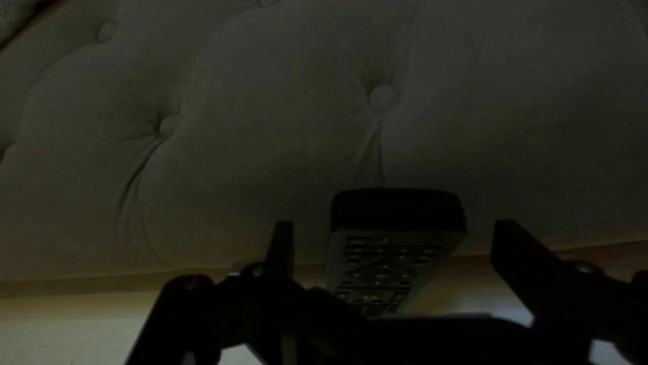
Which one's nearer, pixel (x=550, y=100) or the remote seen at (x=395, y=212)?
the remote seen at (x=395, y=212)
Which one's nearer, pixel (x=629, y=69) or pixel (x=111, y=129)?
pixel (x=629, y=69)
Which one's nearer, pixel (x=581, y=57) or pixel (x=207, y=151)?
pixel (x=581, y=57)
